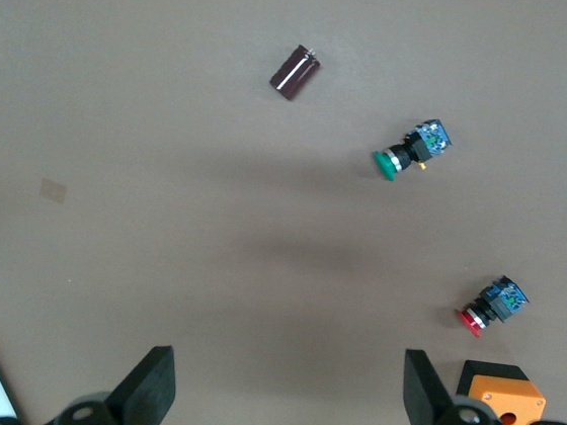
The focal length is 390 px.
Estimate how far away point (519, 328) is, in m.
0.511
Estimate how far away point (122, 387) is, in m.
0.120
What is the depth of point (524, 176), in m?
0.460
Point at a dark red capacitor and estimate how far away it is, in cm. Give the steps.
Pixel: (301, 66)
Opposite edges: (279, 91), (311, 53)
Size in pixels = √((311 - 279)² + (91 - 53)²) = 50 px
Actual size ≈ 5.1 cm
Depth = focal length × actual size / size in pixels = 390 × 5.1 / 50 = 39.8 cm
